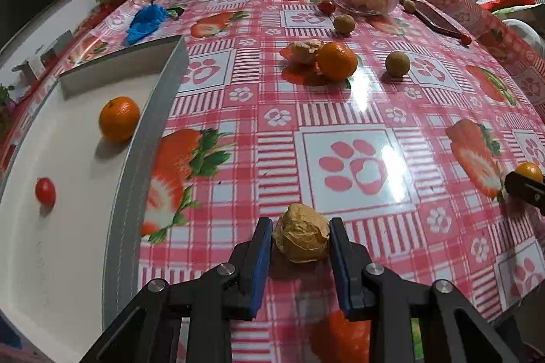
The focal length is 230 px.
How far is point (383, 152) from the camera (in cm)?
15.5
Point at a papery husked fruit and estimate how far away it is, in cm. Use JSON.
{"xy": [301, 233], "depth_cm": 10.2}
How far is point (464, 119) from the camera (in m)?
0.181
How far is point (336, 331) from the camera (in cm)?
9.5
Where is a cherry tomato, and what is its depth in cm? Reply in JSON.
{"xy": [326, 7], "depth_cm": 27.3}
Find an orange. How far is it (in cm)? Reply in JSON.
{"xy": [337, 61], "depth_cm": 17.5}
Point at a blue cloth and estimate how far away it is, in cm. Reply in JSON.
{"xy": [147, 23], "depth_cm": 26.4}
